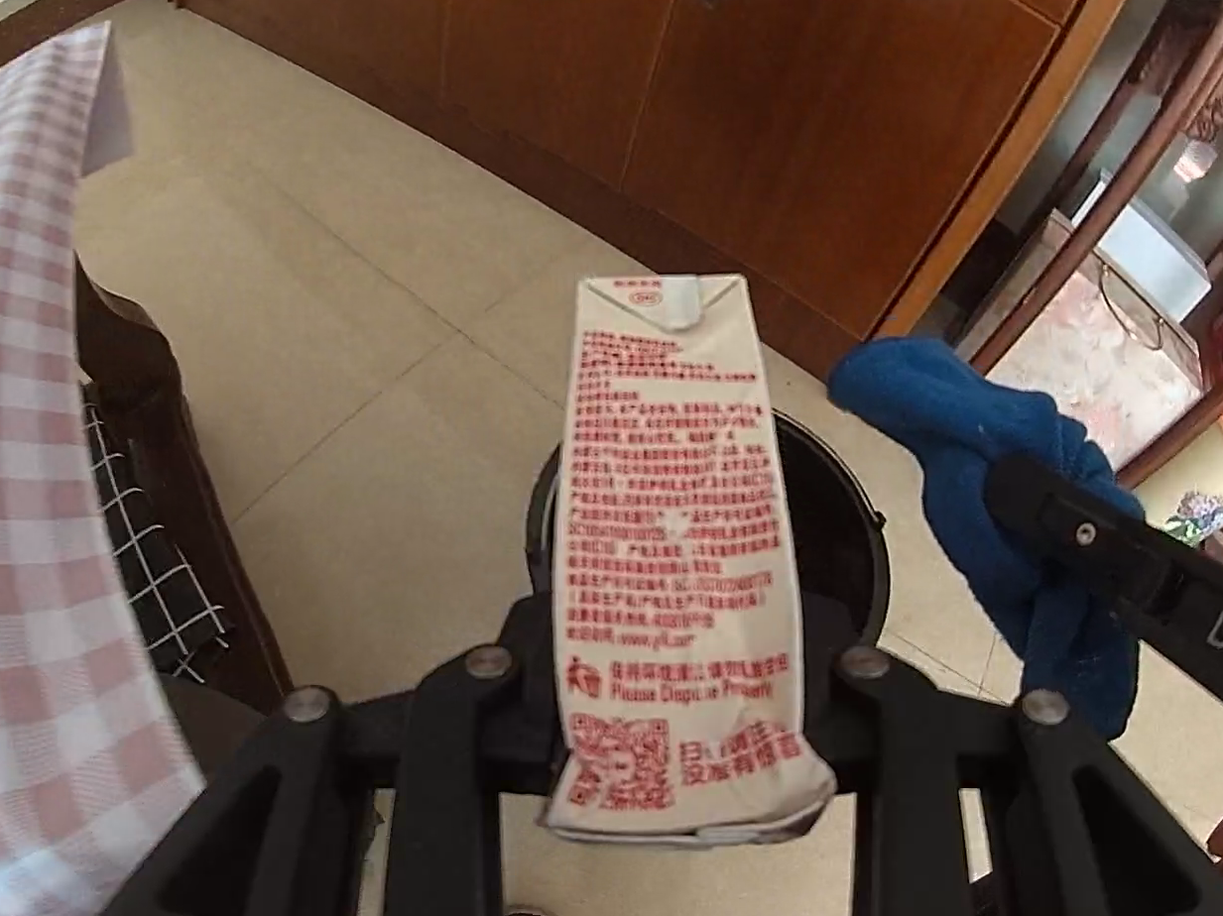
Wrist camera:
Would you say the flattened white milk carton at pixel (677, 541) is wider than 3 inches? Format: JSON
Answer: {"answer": false}
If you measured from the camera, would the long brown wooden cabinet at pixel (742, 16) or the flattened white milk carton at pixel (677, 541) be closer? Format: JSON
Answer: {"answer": "flattened white milk carton"}
